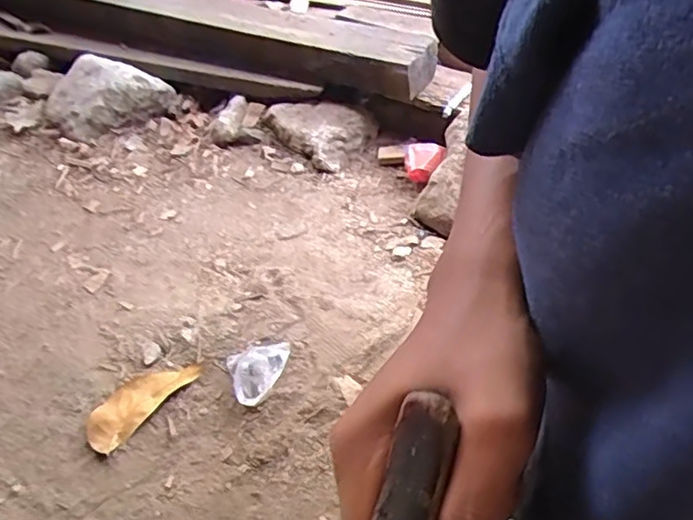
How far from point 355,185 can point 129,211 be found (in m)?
0.271

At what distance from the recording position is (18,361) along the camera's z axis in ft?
1.954

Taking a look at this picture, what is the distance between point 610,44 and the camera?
130 millimetres

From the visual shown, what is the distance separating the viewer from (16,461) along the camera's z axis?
0.530 meters

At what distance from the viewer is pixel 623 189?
0.133 m

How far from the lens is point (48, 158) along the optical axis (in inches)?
31.85

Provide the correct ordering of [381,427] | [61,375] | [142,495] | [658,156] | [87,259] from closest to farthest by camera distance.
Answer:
1. [658,156]
2. [381,427]
3. [142,495]
4. [61,375]
5. [87,259]

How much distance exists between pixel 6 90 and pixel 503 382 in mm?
938

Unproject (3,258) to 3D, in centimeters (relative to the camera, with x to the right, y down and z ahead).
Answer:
(-39.0, -0.1, 70.4)

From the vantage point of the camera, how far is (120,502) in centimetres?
48.7

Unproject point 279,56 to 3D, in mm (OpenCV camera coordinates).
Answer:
(-87, -264, 803)

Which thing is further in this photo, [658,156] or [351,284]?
[351,284]

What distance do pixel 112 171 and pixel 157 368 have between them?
33.1cm

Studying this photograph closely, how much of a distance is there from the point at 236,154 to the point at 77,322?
273 mm

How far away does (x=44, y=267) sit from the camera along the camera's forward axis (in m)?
0.682

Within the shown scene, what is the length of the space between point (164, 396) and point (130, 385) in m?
0.035

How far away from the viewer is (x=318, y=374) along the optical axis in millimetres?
538

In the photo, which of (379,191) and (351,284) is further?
(379,191)

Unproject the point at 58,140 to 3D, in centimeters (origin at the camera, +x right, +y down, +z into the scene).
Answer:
(-38.0, -15.8, 81.6)

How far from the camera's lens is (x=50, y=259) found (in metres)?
0.688

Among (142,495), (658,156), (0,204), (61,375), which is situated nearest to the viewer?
(658,156)

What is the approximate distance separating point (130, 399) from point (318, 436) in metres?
0.171

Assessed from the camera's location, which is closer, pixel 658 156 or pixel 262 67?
pixel 658 156
